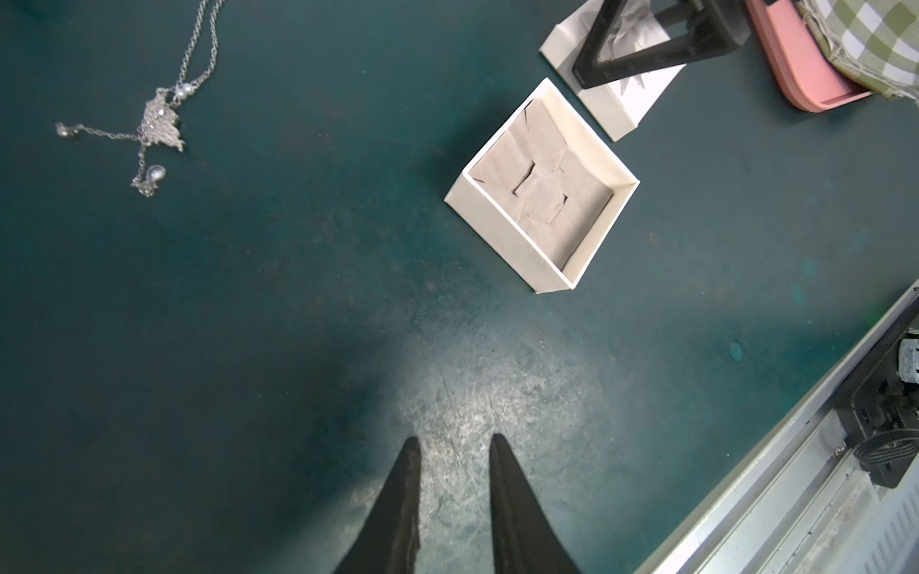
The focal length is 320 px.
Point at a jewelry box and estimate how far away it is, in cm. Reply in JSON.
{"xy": [502, 233], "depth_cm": 15.8}
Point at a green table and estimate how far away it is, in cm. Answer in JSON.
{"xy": [259, 308], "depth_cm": 13.6}
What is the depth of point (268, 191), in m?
0.14
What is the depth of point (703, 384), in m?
0.20
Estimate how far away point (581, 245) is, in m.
0.17
